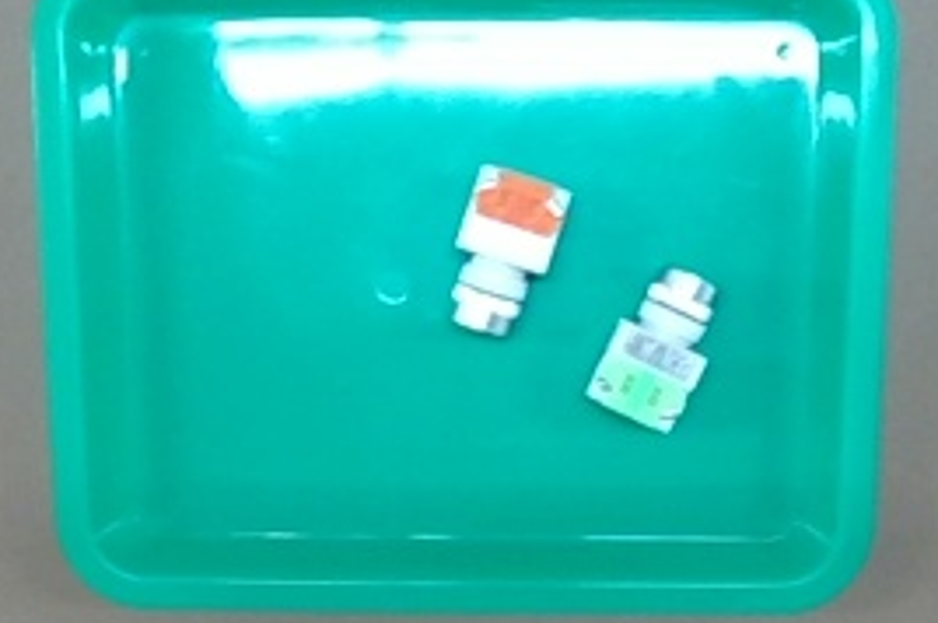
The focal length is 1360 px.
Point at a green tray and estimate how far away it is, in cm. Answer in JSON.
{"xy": [274, 117], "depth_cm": 54.8}
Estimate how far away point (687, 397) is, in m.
0.564
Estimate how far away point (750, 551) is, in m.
0.566
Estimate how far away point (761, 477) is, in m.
0.569
